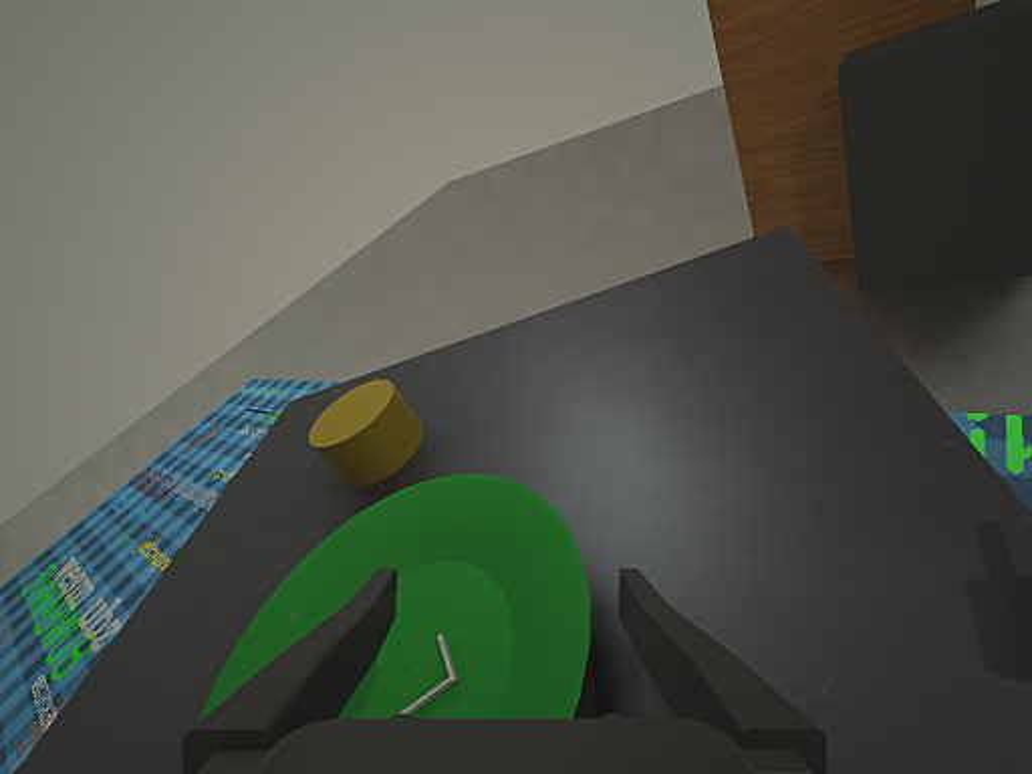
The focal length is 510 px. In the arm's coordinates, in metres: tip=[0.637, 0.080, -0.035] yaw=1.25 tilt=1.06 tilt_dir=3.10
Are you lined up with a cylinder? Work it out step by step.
Cylinder: pixel (367, 434)
Going straight down, the gripper lands at: (532, 623)
Error right in the image ~ -0.087 m
Error up in the image ~ 0.124 m
Image right, in the arm's axes = (cos(yaw), sin(yaw)) = (cos(1.25), sin(1.25)) = (0.315, 0.949)
Image up, in the arm's axes = (-sin(yaw), cos(yaw)) = (-0.949, 0.315)
Move = error right * image right + error up * image up = -0.087 * (0.315, 0.949) + 0.124 * (-0.949, 0.315) = (-0.145, -0.044) m
Target = tip + move = (0.637, 0.080) + (-0.145, -0.044) = (0.492, 0.036) m
Length of the move = sqrt((-0.145)**2 + (-0.044)**2) = 0.152 m
Lined up (within 0.02 m)? 0.152 >= 0.02, so no
